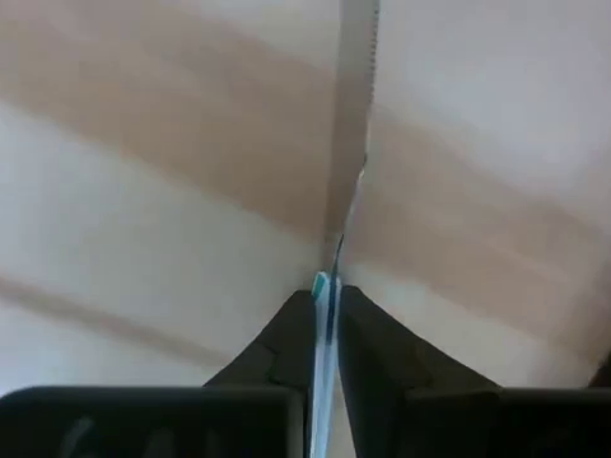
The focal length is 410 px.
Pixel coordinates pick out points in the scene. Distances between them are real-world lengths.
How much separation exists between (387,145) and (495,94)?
3.1 cm

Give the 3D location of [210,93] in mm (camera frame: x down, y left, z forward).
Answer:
(-30, 21, 89)

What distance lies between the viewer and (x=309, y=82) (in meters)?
0.093

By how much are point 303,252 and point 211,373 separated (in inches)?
1.56

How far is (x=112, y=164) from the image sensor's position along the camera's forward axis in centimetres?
8.8

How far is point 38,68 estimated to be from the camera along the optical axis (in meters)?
0.080

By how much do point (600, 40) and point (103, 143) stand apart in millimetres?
124

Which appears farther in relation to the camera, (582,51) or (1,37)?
(582,51)

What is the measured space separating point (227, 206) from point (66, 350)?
0.053m

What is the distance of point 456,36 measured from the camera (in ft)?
0.323

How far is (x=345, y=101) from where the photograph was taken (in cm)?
9.6

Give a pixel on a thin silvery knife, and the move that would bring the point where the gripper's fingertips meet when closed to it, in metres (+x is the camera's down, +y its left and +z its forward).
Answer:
[349,140], offset (-0.041, -0.006, -0.011)

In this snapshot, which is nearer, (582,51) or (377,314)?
(377,314)

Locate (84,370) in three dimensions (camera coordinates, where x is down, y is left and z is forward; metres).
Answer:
(0.036, 0.056, 0.100)

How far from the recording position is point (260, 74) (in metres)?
0.090

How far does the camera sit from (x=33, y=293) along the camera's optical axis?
0.092 meters

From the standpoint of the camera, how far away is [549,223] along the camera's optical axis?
0.120 meters

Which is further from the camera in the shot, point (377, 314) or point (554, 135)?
point (554, 135)
